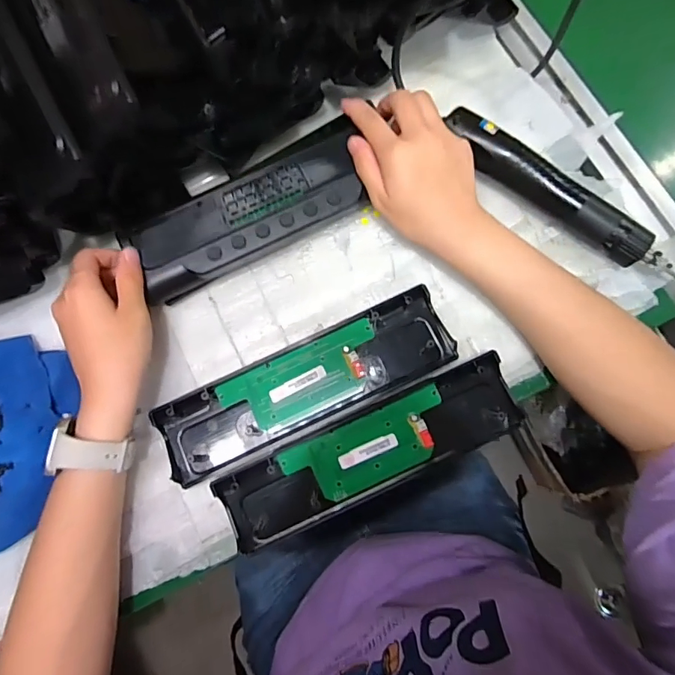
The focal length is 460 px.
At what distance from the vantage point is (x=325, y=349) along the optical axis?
15.18 inches

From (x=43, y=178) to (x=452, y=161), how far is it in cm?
29.4

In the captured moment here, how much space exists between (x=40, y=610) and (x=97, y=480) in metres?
0.087

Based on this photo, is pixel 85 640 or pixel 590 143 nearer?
pixel 85 640

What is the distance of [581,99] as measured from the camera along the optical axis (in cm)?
44.1

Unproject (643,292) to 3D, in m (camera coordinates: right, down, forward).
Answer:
(0.258, -0.038, 0.391)

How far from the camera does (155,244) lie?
386mm

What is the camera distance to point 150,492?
38.2 cm

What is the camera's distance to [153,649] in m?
1.055

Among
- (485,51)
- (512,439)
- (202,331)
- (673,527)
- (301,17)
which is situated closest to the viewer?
(673,527)

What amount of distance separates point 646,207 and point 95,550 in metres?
0.532

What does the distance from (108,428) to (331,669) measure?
8.98 inches

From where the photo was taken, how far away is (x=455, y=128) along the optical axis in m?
0.385

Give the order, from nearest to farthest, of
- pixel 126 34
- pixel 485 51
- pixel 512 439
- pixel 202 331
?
pixel 126 34 → pixel 202 331 → pixel 485 51 → pixel 512 439

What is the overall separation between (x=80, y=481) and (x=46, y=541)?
45 millimetres

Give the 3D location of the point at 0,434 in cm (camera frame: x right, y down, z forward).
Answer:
(-28.4, 8.2, 39.0)

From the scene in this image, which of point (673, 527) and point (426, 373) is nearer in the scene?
point (673, 527)

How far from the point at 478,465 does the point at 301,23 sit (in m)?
0.506

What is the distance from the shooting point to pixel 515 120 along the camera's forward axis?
41.7 centimetres

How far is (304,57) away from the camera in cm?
36.8

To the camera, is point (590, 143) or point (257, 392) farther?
point (590, 143)

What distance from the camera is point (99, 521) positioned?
0.335 metres

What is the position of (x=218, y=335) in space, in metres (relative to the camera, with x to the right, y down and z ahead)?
(-0.104, -0.002, 0.406)
